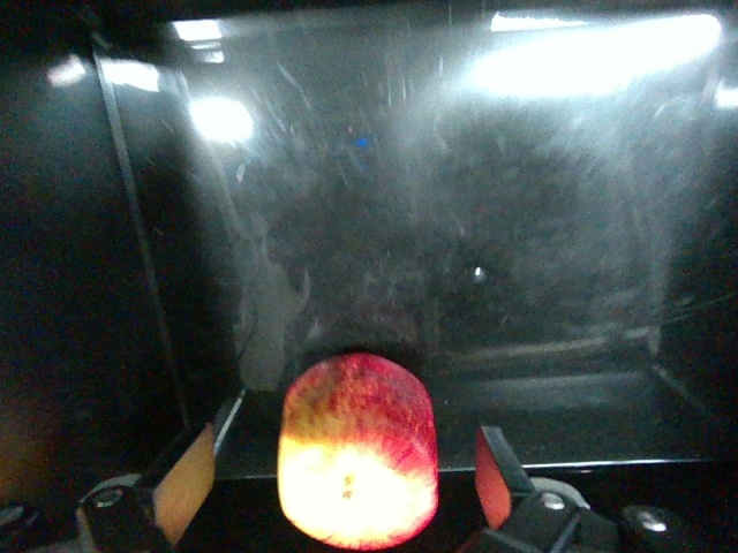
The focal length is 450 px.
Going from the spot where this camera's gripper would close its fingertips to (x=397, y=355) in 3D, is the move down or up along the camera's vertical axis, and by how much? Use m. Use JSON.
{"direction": "up", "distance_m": 0.027}

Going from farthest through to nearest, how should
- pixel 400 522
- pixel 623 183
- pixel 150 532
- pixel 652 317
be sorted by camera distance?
pixel 652 317
pixel 623 183
pixel 400 522
pixel 150 532

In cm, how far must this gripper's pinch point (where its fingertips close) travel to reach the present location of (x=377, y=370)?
3.5

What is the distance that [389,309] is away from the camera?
0.679 feet

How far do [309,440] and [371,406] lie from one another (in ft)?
0.083

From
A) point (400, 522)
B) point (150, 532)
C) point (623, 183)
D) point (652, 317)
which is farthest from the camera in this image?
point (652, 317)

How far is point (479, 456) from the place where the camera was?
0.146 metres

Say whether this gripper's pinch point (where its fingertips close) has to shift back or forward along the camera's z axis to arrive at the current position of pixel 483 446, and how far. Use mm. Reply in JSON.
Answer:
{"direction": "back", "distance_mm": 25}

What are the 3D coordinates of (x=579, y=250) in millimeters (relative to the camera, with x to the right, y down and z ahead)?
(91, -14, 195)

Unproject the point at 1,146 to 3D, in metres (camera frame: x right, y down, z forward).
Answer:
(-0.111, -0.040, 0.132)

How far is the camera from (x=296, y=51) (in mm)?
171

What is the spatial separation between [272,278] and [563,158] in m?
0.134

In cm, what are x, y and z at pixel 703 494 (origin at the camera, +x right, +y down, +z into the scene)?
(16.2, 10.4, 21.6)

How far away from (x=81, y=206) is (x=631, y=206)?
219mm

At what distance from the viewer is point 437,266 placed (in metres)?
0.200

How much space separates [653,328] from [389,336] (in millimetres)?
123

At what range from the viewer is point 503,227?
0.633 feet

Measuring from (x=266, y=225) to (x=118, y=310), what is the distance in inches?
2.77

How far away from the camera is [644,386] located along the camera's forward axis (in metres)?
0.218

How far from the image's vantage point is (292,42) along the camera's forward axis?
0.558ft

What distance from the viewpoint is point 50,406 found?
0.493 ft

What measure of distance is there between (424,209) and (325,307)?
64 millimetres

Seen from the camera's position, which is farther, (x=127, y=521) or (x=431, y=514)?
(x=431, y=514)

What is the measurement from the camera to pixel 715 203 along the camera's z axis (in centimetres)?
18.7

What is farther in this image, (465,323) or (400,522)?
(465,323)

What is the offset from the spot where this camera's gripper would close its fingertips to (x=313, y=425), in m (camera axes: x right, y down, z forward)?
(-0.011, -0.010, -0.003)
